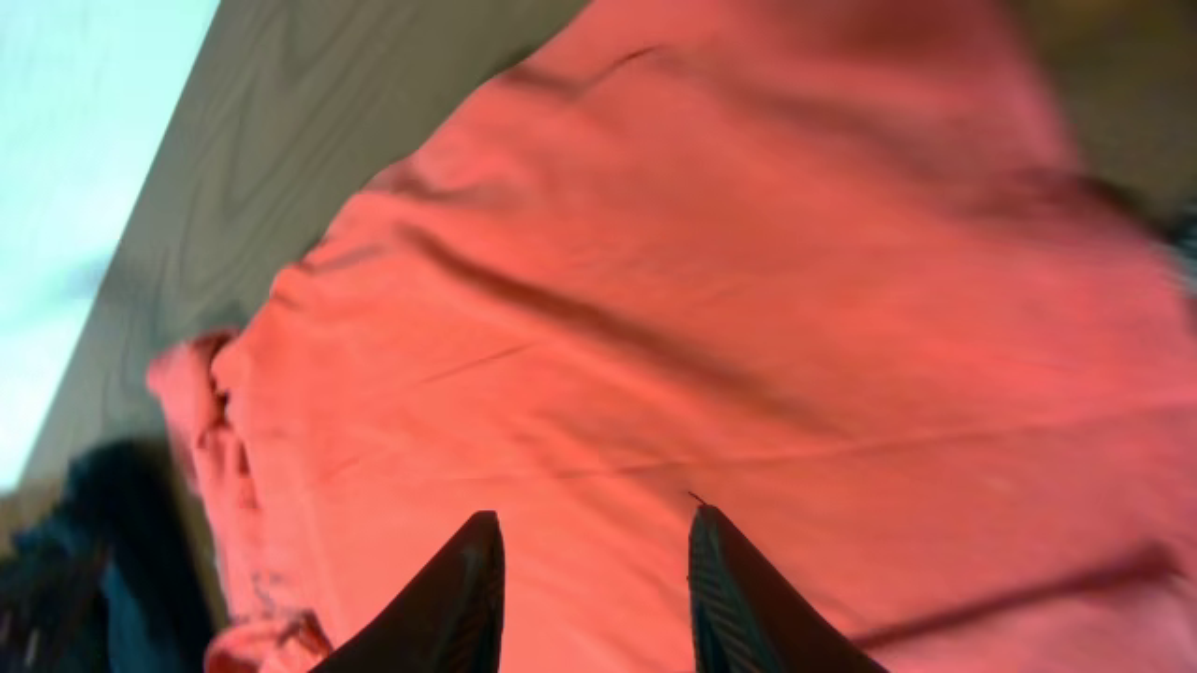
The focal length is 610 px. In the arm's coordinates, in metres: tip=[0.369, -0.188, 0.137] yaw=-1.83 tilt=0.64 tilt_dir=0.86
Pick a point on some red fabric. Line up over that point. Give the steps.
Red fabric: pixel (741, 273)
Going straight down, the gripper lands at: (826, 376)
Error right in the image ≈ -0.033 m
Error up in the image ≈ 0.036 m
Image right, in the arm's axes = (cos(yaw), sin(yaw)) = (cos(-1.83), sin(-1.83)) = (-0.256, -0.967)
Image up, in the arm's axes = (-sin(yaw), cos(yaw)) = (0.967, -0.256)
Move = error right * image right + error up * image up = -0.033 * (-0.256, -0.967) + 0.036 * (0.967, -0.256) = (0.043, 0.023) m
Goal = tip + move = (0.369, -0.188) + (0.043, 0.023) = (0.412, -0.165) m
Distance to move = sqrt(0.043^2 + 0.023^2) = 0.049 m
Lined up before the move (within 0.02 m)? 0.049 >= 0.02, so no
